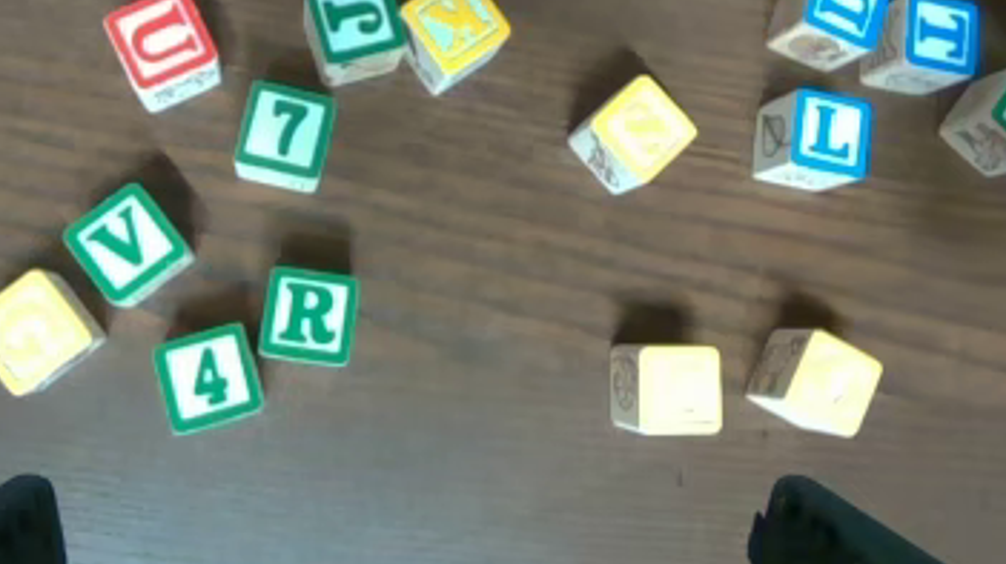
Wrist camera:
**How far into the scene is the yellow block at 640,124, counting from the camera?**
34 cm

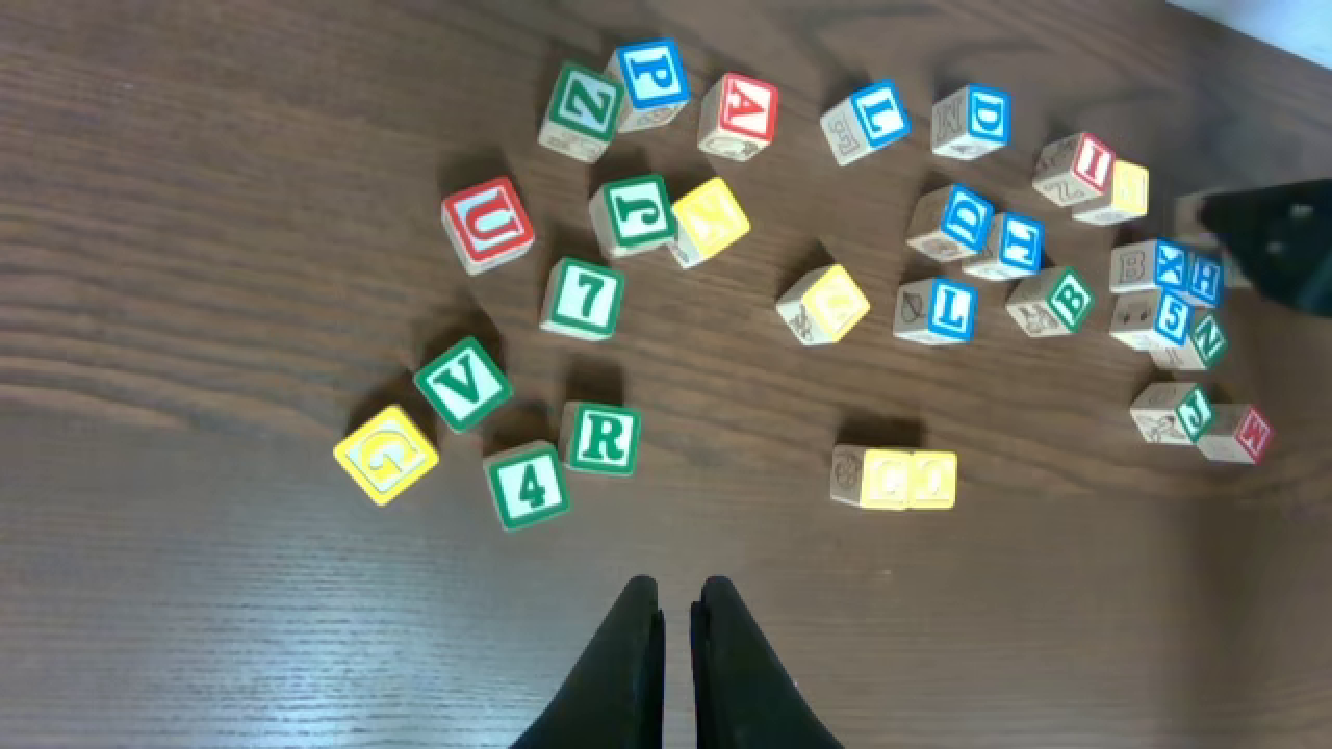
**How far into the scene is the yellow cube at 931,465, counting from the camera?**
36 cm

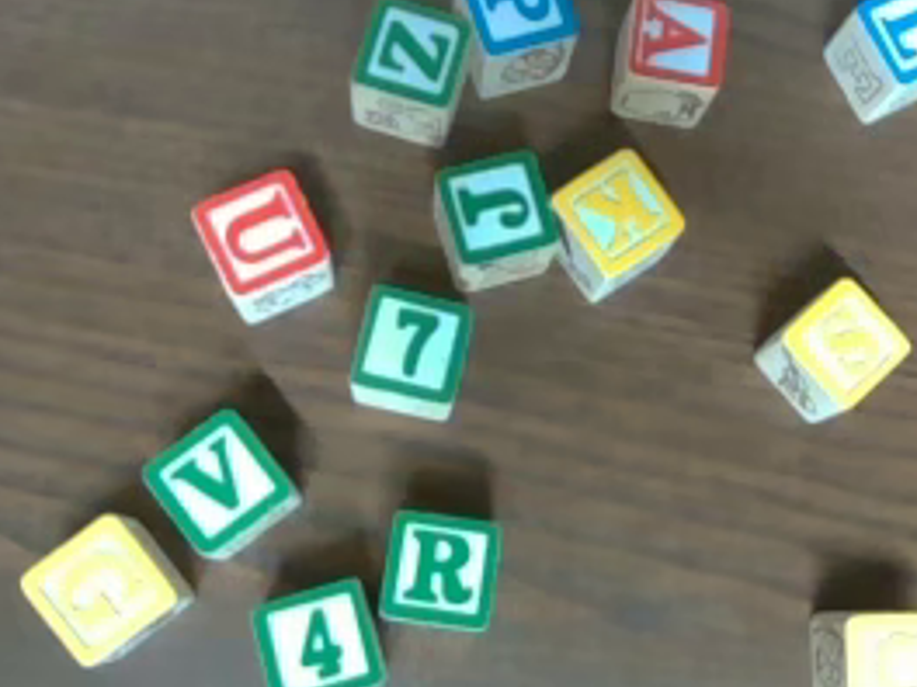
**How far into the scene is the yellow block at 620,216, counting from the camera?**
33 cm

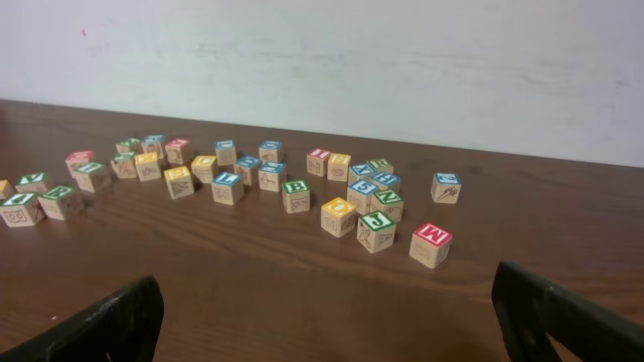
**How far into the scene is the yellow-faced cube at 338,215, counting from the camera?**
36 cm

